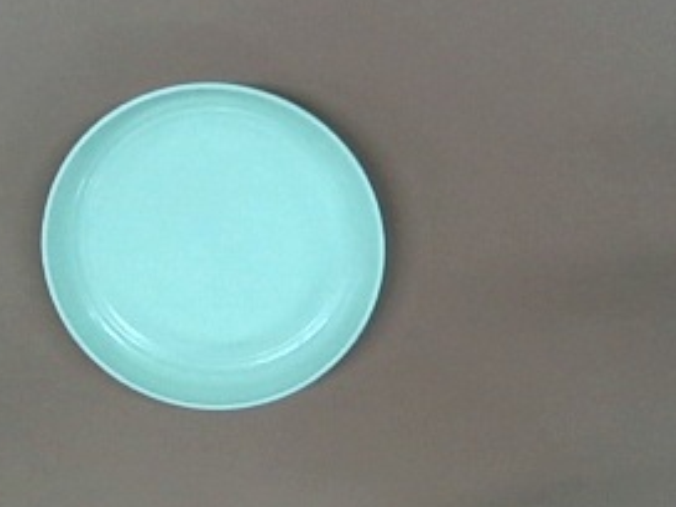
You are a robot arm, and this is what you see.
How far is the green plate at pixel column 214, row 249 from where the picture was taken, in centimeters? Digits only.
58.0
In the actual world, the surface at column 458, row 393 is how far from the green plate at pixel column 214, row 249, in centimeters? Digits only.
17.9
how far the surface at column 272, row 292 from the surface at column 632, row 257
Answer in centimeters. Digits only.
22.0
